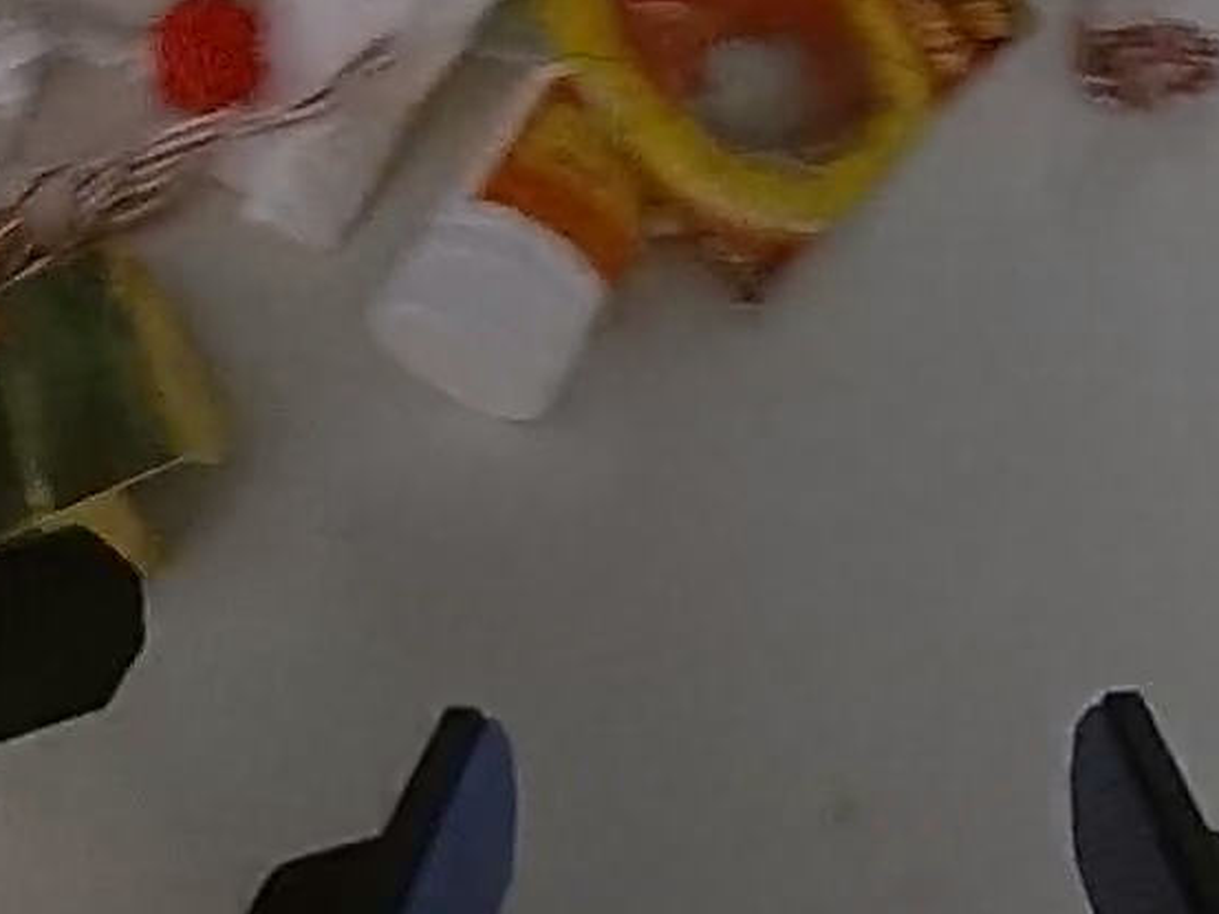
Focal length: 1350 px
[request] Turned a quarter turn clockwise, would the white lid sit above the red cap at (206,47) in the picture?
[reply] no
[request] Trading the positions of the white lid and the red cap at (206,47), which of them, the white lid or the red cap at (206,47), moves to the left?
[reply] the white lid
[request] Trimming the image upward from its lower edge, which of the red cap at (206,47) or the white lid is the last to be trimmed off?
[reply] the red cap
